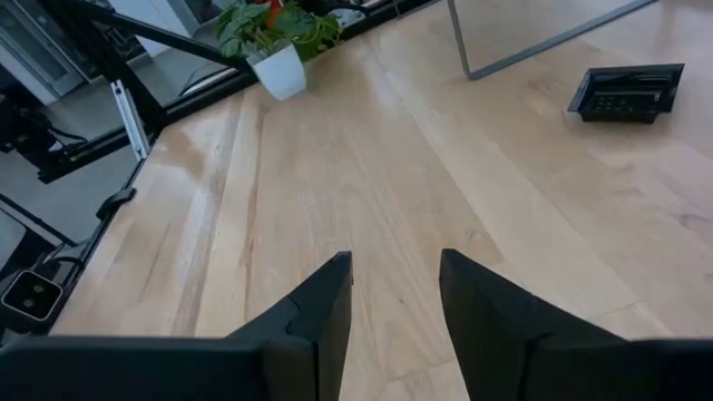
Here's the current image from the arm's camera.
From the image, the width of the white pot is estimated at 2.5 inches.
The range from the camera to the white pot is 20.7 inches.
